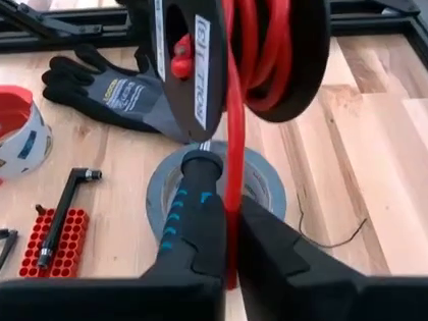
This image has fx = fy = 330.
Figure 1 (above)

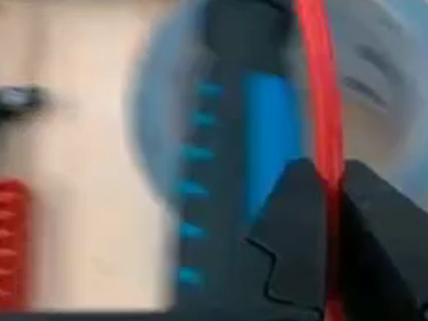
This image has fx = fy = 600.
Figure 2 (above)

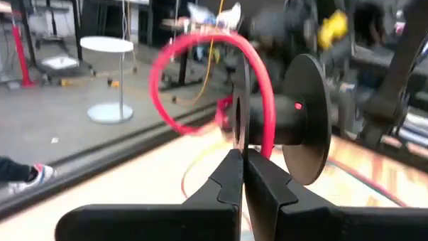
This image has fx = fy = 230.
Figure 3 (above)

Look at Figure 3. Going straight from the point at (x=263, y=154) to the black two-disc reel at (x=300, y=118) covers 31 mm.
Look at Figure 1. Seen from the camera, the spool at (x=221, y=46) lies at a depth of 83 mm.
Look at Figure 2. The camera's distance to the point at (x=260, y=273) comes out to 67 mm.
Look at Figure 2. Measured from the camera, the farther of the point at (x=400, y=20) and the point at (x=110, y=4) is the point at (x=110, y=4).
